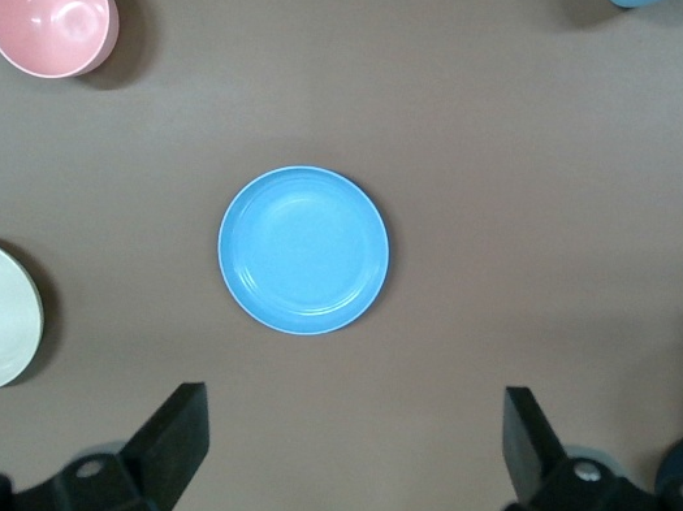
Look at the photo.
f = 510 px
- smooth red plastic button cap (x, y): not in frame
